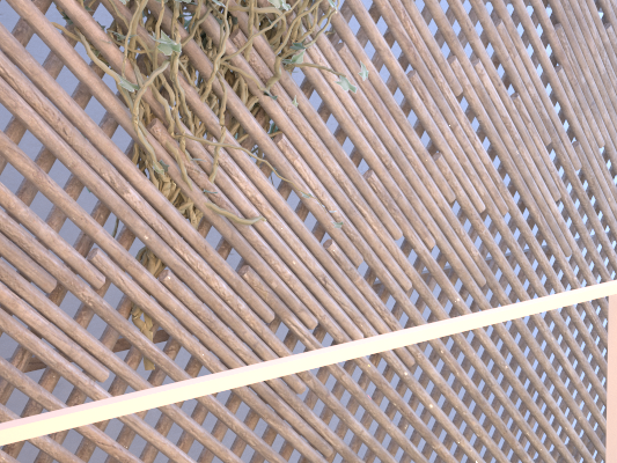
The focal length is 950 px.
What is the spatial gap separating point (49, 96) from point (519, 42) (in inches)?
65.7

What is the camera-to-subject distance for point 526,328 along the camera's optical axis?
3301 mm

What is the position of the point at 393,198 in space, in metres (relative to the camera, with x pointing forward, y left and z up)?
(2.84, -0.23, 0.08)

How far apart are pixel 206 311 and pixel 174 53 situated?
1.74ft

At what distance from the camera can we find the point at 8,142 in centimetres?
200

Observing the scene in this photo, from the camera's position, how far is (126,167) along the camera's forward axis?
219 cm

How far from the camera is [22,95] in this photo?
2044 mm

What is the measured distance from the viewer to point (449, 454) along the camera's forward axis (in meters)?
2.99

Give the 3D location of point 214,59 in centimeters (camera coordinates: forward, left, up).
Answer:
(232, 20, 34)

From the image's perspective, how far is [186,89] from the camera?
2322 mm

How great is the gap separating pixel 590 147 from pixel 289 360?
3.19 m

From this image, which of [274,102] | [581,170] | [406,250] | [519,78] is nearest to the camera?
[274,102]

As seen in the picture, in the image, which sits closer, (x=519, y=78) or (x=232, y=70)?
(x=232, y=70)

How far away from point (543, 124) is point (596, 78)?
366 mm

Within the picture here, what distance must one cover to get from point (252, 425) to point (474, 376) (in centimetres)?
102

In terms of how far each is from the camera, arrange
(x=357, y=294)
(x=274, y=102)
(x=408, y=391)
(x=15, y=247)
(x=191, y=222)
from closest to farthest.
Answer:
(x=15, y=247), (x=191, y=222), (x=274, y=102), (x=357, y=294), (x=408, y=391)

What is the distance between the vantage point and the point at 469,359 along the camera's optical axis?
10.2 feet

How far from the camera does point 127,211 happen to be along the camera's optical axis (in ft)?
7.15

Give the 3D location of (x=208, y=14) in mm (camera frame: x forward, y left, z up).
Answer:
(2371, 215, 435)

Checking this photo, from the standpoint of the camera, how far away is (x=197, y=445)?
394 cm

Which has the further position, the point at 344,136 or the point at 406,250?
the point at 406,250

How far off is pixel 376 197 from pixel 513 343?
82cm
